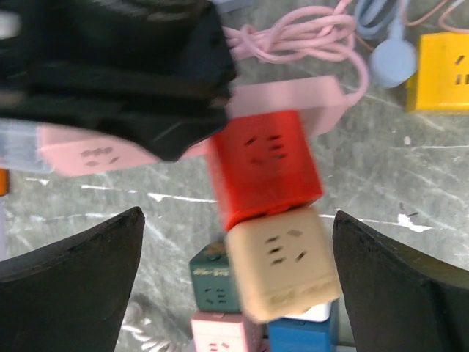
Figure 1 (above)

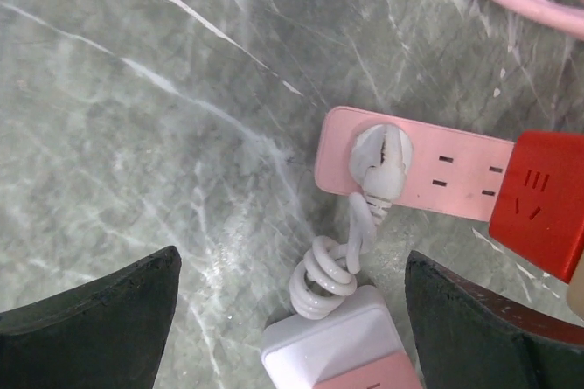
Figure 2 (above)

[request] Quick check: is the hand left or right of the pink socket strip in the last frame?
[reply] Left.
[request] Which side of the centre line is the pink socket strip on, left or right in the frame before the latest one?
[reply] Left.
